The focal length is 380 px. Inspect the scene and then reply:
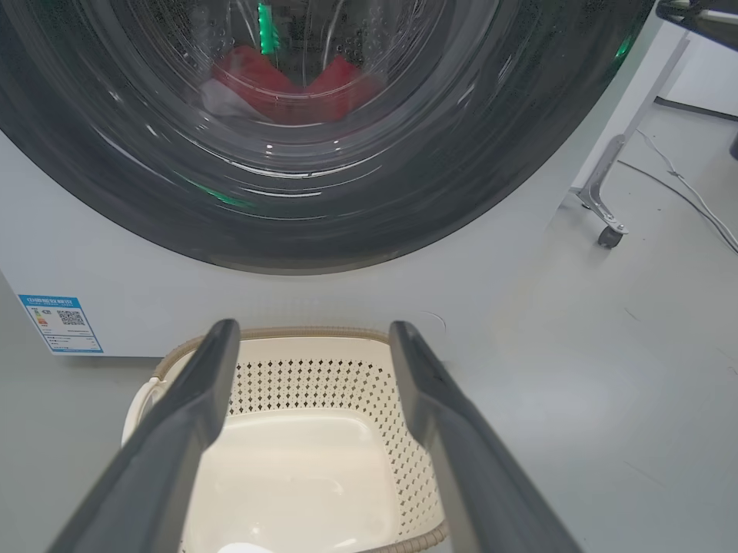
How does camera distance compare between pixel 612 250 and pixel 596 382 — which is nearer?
pixel 596 382

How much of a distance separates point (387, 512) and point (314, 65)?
0.45 metres

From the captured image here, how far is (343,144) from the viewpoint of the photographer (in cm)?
32.3

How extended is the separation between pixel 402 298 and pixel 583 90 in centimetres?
25.6

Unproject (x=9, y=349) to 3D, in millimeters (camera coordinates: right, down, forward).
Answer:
(-455, 94, 420)

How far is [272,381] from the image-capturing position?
0.42 metres

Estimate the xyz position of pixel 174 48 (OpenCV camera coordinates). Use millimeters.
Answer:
(-169, -200, 303)

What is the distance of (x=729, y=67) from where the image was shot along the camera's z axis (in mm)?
2484

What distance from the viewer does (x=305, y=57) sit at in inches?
13.43

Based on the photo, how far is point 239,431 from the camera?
1.389 feet

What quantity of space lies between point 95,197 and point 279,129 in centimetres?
16.7

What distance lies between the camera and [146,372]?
0.45 meters

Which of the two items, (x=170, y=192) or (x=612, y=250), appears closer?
(x=170, y=192)

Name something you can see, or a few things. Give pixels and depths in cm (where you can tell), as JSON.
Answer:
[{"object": "castered frame leg", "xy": [619, 145]}, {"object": "washing machine door", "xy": [60, 176], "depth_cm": 25.7}, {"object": "clothes", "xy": [308, 107], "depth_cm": 35.5}]

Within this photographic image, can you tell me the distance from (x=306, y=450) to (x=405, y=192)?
1.005ft

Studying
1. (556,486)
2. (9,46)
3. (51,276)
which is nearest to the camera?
(9,46)

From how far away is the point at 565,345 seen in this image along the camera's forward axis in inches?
26.98

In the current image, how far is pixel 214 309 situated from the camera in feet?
1.35
